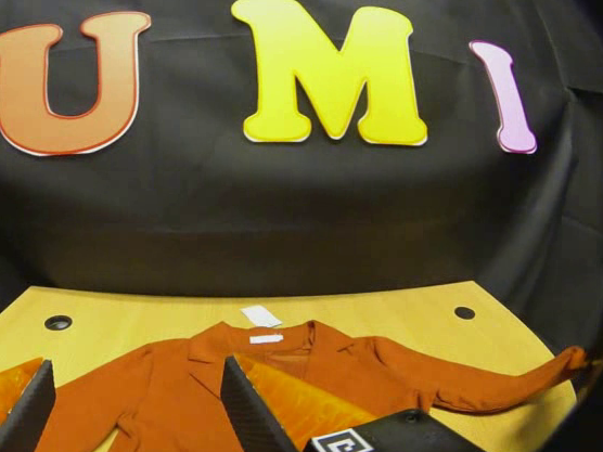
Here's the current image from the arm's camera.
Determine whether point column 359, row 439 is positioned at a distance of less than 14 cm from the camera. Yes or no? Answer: yes
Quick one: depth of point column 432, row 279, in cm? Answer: about 75.8 cm
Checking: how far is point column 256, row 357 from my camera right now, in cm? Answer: about 49.3 cm
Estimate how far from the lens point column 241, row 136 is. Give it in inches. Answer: about 20.9 in
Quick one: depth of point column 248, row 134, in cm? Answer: about 53.0 cm
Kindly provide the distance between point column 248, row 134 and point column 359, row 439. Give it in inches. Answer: about 20.2 in
